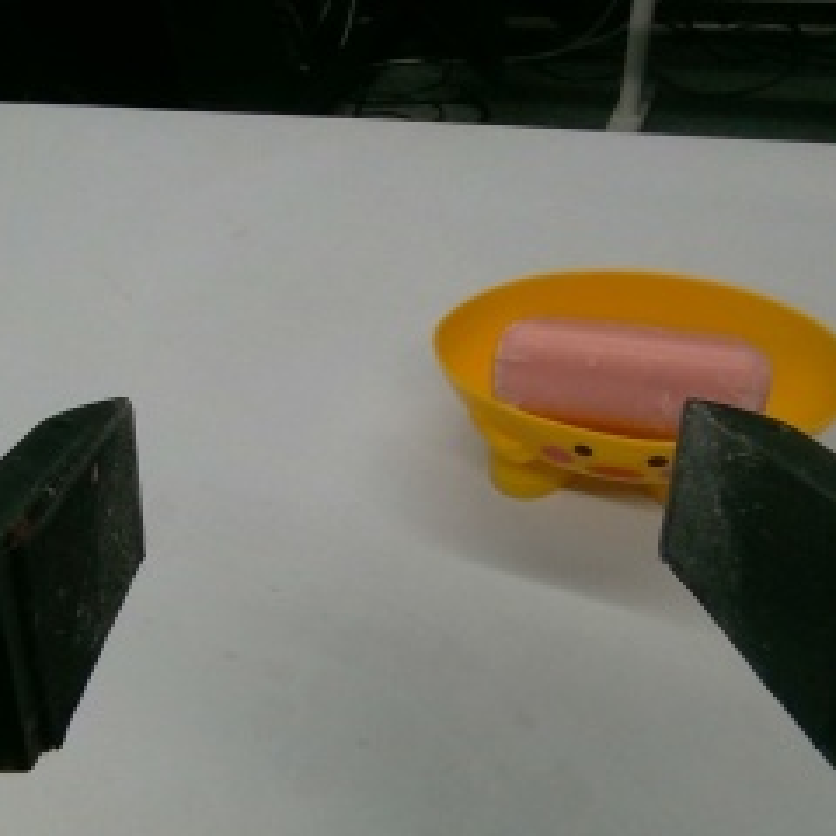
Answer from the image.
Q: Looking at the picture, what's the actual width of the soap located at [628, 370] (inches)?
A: 1.2 in
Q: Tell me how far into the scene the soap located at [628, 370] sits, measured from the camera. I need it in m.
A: 0.216 m
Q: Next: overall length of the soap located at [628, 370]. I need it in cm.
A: 7.4 cm
